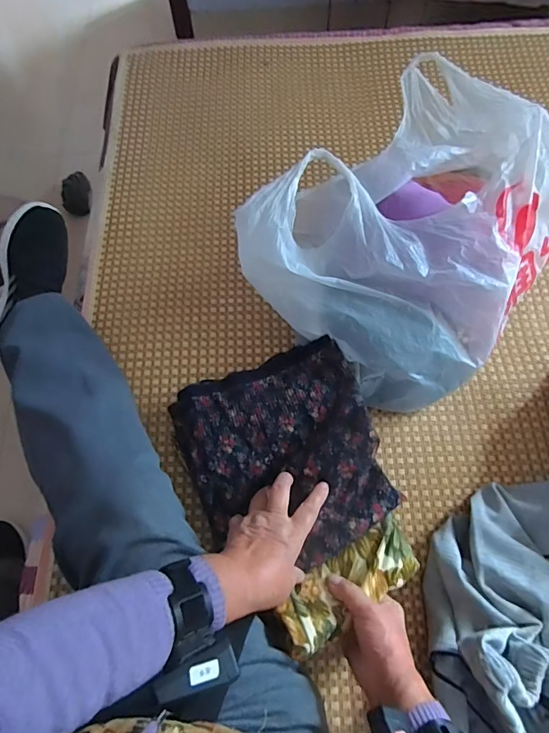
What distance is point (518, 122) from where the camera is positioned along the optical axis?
0.60m

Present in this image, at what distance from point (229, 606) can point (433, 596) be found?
0.27 m

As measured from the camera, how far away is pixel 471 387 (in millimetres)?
639

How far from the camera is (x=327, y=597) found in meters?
0.49

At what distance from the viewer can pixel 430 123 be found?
0.65 metres

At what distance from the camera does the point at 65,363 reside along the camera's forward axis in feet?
1.94

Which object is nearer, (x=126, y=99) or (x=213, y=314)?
(x=213, y=314)

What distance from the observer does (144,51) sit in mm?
911

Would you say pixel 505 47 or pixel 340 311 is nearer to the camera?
pixel 340 311

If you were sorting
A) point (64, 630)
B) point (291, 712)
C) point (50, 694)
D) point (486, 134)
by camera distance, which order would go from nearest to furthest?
point (50, 694) → point (64, 630) → point (291, 712) → point (486, 134)

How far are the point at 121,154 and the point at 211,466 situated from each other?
2.004 feet

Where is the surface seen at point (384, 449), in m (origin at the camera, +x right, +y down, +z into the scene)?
(0.152, 0.115, 0.608)

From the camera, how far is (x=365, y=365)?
0.59m

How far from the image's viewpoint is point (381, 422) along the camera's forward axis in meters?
0.62

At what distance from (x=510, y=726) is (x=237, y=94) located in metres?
1.06

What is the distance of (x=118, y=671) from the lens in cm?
31.8

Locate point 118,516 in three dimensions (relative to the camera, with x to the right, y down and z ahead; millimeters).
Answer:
(-154, 148, 434)

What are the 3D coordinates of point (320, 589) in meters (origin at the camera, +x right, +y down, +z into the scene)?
(0.052, 0.252, 0.498)

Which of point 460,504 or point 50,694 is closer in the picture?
point 50,694

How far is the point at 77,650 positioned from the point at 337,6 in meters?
1.80

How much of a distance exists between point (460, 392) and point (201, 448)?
14.86 inches

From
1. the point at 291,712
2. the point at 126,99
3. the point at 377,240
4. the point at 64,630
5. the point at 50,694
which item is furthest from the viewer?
the point at 126,99

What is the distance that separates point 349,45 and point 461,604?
1.02 metres
